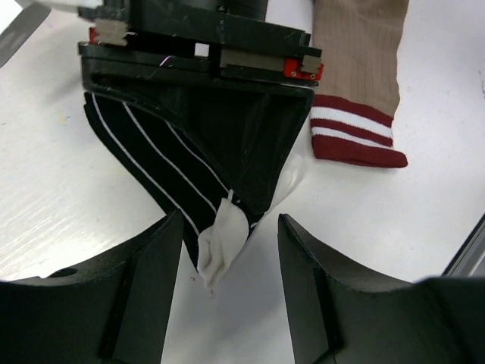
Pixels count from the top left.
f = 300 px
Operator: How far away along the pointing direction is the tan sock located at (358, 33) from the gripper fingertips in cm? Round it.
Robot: 19
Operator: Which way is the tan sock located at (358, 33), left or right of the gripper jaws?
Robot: right
